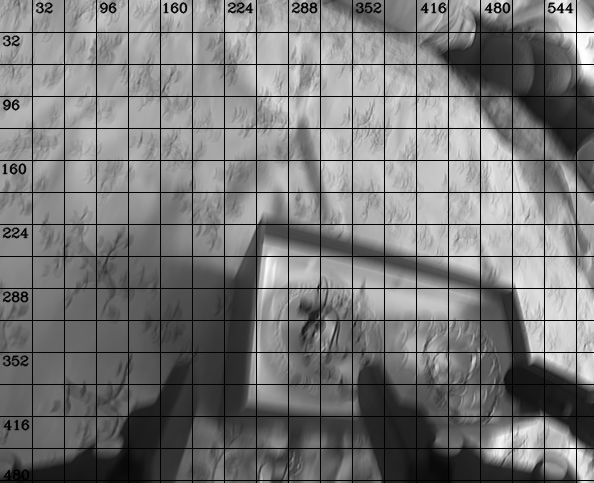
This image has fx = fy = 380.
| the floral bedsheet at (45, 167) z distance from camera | 21 centimeters |
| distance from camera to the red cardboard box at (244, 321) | 16 centimeters |
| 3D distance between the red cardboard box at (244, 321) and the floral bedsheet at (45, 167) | 18 centimeters |
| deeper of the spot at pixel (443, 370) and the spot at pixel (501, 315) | the spot at pixel (501, 315) |
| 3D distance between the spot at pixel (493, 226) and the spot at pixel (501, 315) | 21 centimeters |
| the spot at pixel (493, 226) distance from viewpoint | 40 centimeters |
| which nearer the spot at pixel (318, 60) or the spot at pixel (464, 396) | the spot at pixel (464, 396) |
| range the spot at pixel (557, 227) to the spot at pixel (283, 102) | 42 centimeters |
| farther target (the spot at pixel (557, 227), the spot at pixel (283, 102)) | the spot at pixel (557, 227) |
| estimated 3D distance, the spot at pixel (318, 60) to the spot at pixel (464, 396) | 34 centimeters |
